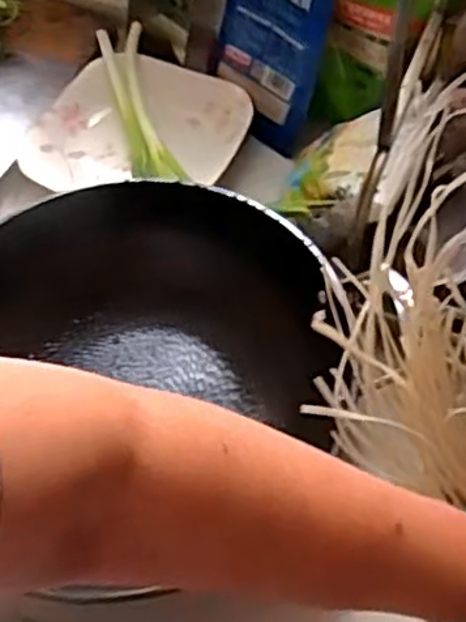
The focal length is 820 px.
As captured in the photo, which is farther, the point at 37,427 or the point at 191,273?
the point at 191,273

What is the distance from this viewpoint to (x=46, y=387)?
1.011 feet

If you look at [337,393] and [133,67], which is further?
[133,67]

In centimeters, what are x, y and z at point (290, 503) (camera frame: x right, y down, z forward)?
(2.4, 7.9, 34.0)

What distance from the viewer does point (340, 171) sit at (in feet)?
2.163

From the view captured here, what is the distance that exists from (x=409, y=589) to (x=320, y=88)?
51.8 centimetres

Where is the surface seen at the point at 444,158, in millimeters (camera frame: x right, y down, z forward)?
(170, -123, 648)

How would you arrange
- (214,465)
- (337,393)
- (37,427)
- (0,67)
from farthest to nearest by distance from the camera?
(0,67) → (337,393) → (214,465) → (37,427)

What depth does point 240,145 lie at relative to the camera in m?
0.806

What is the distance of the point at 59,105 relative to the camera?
0.826m

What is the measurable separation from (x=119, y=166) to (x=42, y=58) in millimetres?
159

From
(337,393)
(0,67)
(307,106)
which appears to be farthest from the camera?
(0,67)

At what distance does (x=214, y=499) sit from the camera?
32.2cm

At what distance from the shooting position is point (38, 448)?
291 millimetres

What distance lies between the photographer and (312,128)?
78.3 centimetres

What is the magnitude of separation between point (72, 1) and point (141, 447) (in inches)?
29.66

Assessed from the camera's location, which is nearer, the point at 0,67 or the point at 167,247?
the point at 167,247

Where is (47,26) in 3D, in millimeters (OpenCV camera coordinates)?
(-200, -308, 901)

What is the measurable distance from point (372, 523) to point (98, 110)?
1.951ft

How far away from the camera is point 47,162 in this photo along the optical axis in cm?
80.2

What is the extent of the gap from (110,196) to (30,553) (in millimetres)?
418

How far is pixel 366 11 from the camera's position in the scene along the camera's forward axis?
0.730m

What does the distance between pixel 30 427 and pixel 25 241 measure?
41.5cm
